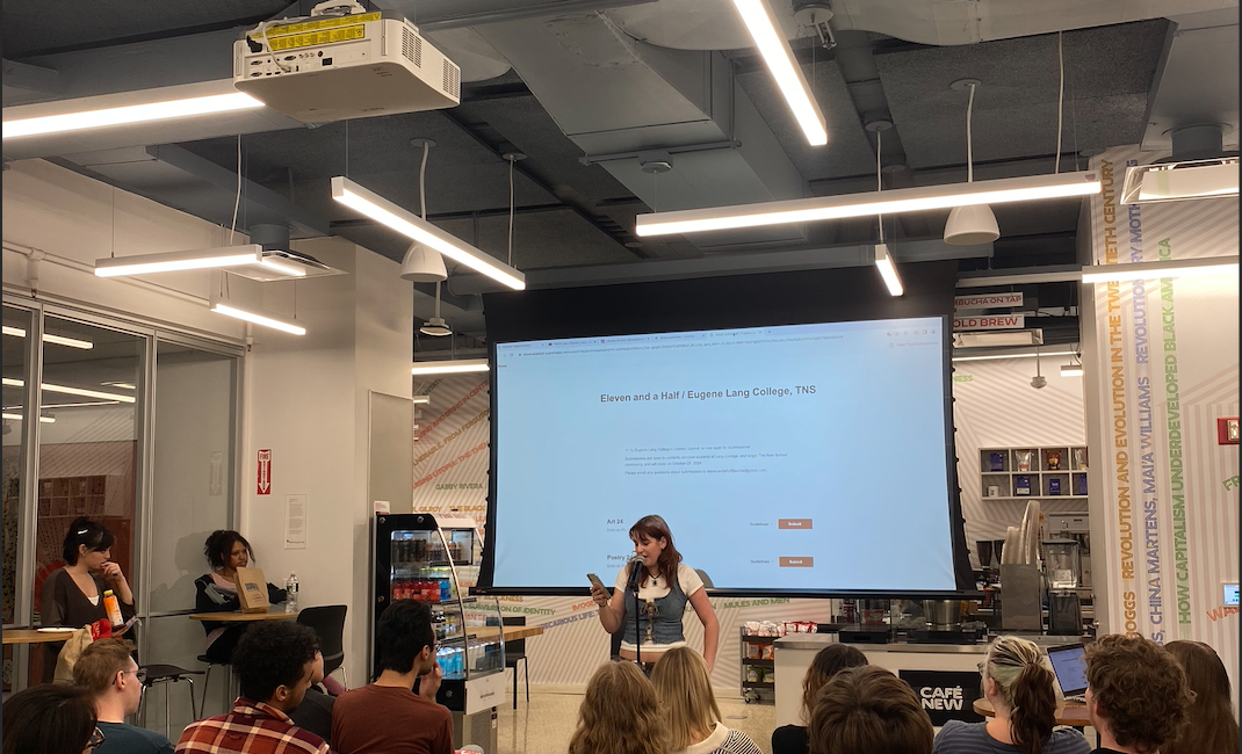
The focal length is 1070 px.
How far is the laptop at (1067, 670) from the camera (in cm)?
386.1
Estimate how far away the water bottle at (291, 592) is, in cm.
744.9
